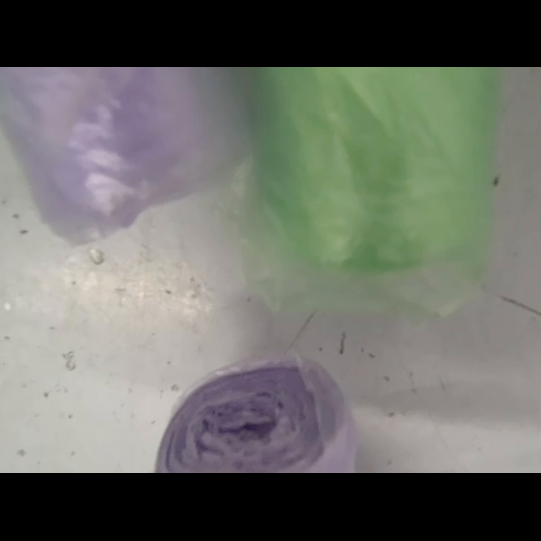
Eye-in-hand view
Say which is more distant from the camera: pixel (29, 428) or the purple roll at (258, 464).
pixel (29, 428)
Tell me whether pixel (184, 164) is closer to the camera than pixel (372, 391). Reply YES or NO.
YES
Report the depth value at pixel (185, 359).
~11.6 cm
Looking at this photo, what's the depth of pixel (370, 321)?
~10.9 cm
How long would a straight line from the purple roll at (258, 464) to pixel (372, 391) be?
~5.1 cm
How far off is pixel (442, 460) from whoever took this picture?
~11.9 cm
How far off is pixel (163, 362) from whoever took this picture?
~11.7 cm
